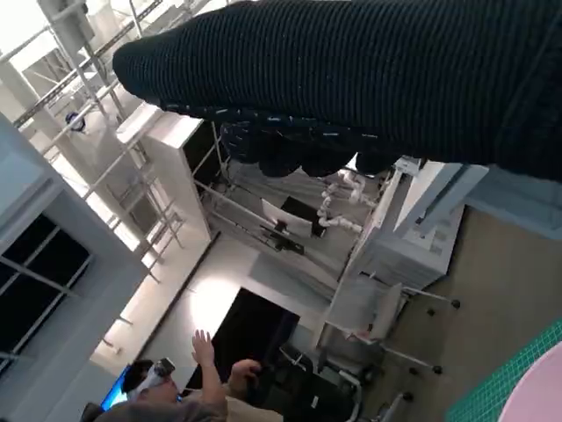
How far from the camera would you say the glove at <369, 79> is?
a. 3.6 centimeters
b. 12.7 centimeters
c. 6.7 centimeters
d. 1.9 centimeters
c
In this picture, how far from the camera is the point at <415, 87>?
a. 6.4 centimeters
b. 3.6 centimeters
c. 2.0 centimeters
a
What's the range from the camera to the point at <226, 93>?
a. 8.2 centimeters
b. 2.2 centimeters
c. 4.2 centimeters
a
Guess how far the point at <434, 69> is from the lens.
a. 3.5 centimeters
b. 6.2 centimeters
b
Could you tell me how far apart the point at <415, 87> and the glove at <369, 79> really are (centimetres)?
0.9 centimeters
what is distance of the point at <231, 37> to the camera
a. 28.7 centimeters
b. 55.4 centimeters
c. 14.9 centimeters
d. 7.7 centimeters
d
